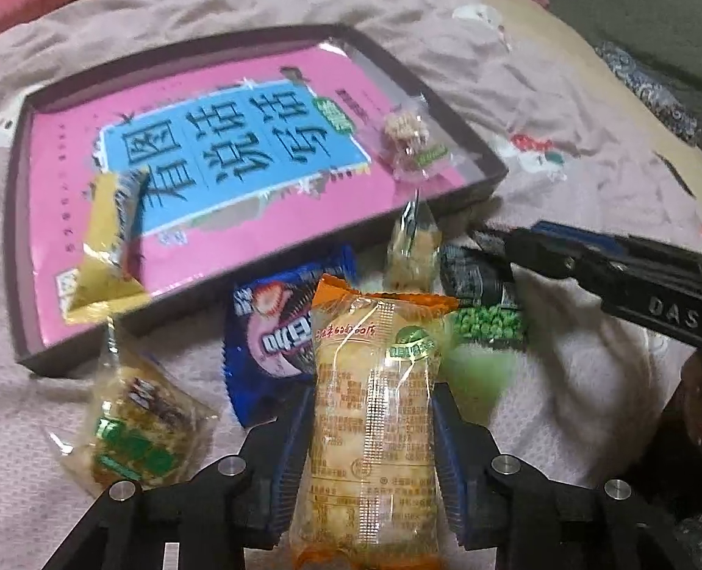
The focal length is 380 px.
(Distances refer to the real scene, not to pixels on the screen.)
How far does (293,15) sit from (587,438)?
1.466 ft

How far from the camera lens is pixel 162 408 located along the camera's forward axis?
0.124 m

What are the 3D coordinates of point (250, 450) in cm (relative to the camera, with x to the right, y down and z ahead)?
(-2.5, 3.9, 8.2)

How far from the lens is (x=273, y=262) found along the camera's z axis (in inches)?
6.35

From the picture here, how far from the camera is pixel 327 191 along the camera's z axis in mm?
226

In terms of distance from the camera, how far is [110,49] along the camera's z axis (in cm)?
24.7

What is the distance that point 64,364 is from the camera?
4.97 inches

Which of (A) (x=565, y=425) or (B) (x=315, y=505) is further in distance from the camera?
(A) (x=565, y=425)

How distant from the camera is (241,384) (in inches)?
5.82

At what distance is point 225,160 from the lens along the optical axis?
22.1 centimetres

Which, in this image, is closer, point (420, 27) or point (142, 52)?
point (142, 52)

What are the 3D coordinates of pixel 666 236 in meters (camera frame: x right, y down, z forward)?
(0.318, -0.054, 0.281)

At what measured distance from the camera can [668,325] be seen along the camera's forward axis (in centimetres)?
9.9

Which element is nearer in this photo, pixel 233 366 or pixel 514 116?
pixel 233 366

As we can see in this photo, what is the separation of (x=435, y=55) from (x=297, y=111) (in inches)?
6.77

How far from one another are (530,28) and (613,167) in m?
0.621

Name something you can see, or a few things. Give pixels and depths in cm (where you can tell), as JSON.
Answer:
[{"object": "clear-wrapped sweet", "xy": [411, 146]}, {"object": "green pea packet", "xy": [487, 319], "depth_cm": 19.7}, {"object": "yellow packet", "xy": [106, 252], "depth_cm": 13.5}, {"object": "blue cookie packet", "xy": [274, 344], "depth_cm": 15.1}, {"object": "dark tray", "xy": [24, 270]}, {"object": "orange-edged cracker packet", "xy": [374, 429], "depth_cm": 10.3}]

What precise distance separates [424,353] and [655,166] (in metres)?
0.478
